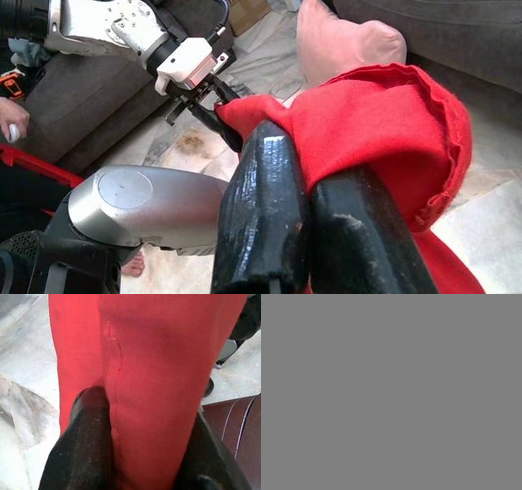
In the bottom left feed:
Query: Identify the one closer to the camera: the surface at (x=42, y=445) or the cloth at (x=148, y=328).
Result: cloth at (x=148, y=328)
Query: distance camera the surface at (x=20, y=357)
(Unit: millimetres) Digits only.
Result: 668
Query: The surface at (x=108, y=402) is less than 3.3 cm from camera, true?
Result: no
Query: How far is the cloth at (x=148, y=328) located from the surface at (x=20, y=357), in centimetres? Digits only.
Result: 69.4
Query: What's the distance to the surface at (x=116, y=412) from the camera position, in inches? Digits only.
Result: 2.4
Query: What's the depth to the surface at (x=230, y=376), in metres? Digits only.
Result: 0.696
